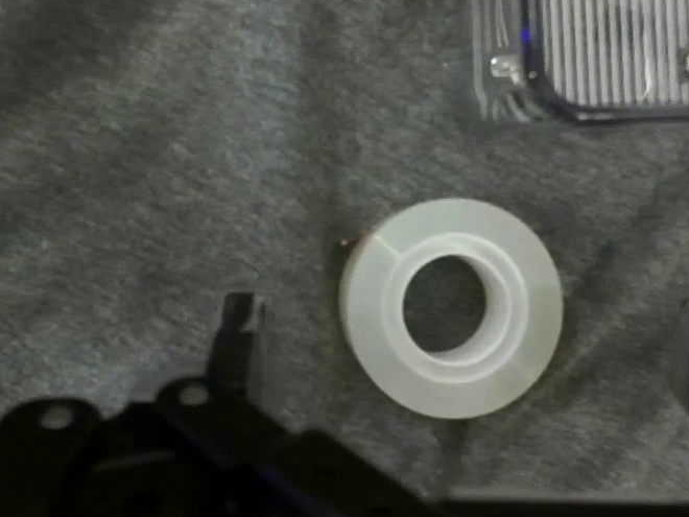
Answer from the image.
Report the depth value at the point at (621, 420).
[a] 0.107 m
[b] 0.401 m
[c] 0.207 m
[c]
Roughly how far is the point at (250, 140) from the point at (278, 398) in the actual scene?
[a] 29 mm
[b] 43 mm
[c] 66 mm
[c]
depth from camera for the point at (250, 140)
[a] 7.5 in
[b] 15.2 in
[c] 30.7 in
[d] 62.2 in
[a]
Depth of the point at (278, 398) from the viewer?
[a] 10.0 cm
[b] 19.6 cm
[b]
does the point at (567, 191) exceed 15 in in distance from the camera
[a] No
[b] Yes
[a]
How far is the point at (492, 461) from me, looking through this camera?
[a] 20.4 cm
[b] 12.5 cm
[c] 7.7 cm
[a]
